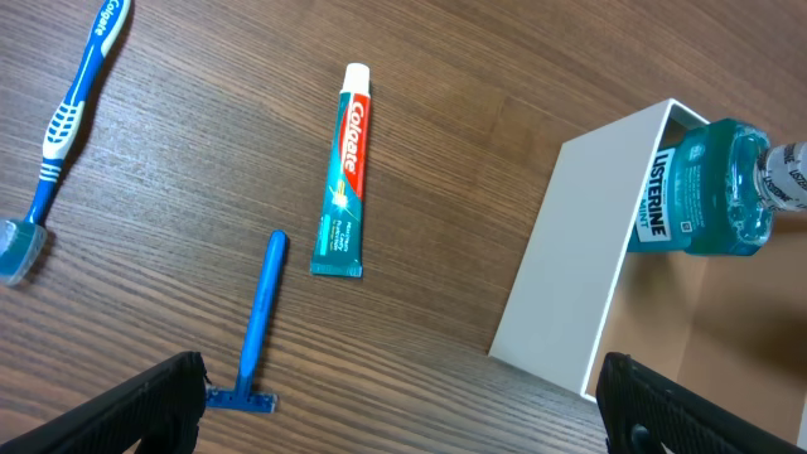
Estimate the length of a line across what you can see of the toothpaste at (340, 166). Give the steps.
Physical span ≈ 13.8 cm
Edge pixels: (335, 276), (346, 72)
Span in pixels = √((346 - 335)² + (276 - 72)²) = 204 px
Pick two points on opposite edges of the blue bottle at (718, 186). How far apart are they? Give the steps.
Physical span ≈ 7.3 cm
Edge pixels: (716, 253), (721, 120)
Span in pixels = √((721 - 716)² + (253 - 120)²) = 133 px
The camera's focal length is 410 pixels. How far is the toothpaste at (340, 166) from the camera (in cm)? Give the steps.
Depth = focal length · physical span / span in pixels = 410 · 13.8 / 204 = 27.7 cm
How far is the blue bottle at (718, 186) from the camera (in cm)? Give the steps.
Depth = focal length · physical span / span in pixels = 410 · 7.3 / 133 = 22.5 cm
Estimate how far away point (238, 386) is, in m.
0.248
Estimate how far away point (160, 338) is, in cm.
24.6
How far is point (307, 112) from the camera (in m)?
0.284
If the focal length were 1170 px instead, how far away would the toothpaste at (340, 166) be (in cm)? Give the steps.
Depth = focal length · physical span / span in pixels = 1170 · 13.8 / 204 = 79.1 cm
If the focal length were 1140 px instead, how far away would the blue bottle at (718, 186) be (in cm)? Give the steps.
Depth = focal length · physical span / span in pixels = 1140 · 7.3 / 133 = 62.6 cm
